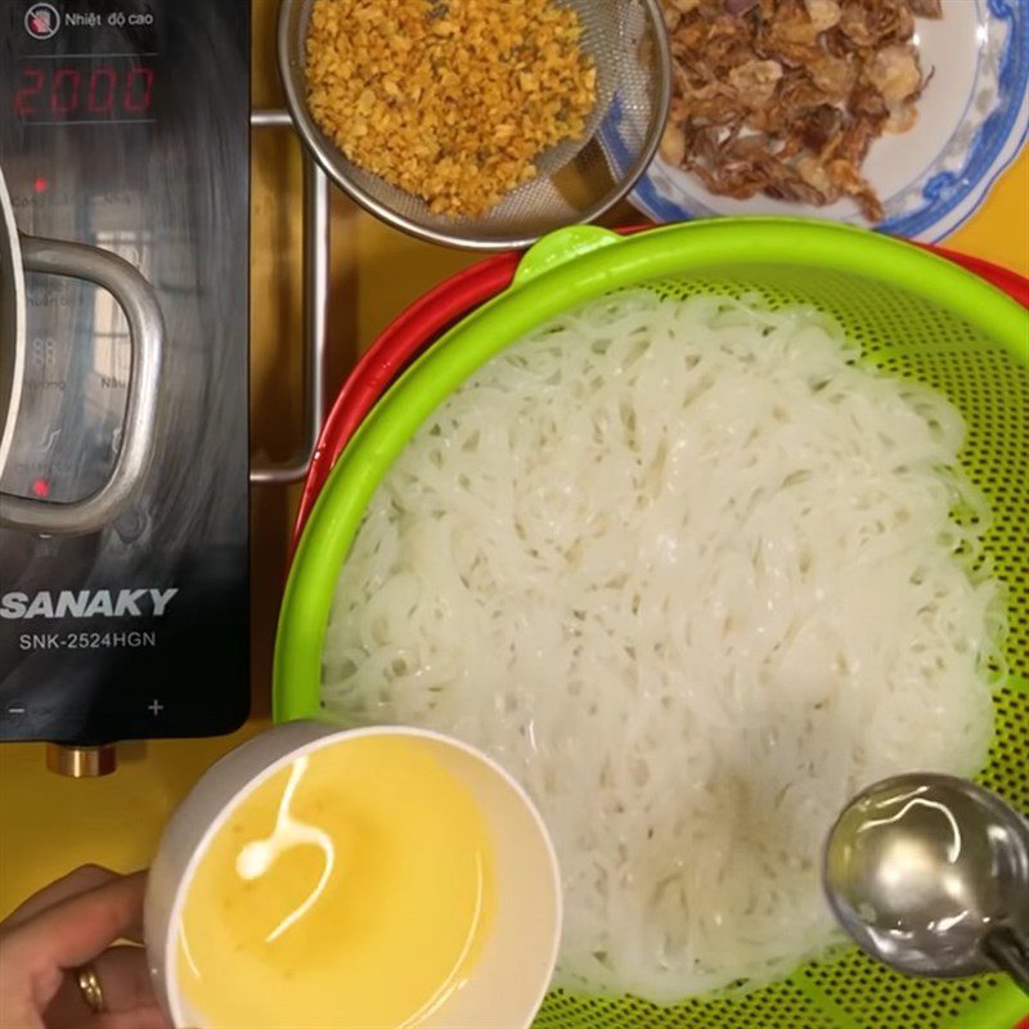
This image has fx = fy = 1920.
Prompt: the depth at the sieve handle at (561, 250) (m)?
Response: 0.690 metres

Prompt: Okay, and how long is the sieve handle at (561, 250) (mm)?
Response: 39 millimetres

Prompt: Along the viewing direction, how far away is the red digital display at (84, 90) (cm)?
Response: 76.0 centimetres

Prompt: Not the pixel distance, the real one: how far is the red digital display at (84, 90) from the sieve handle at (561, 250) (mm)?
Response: 213 millimetres

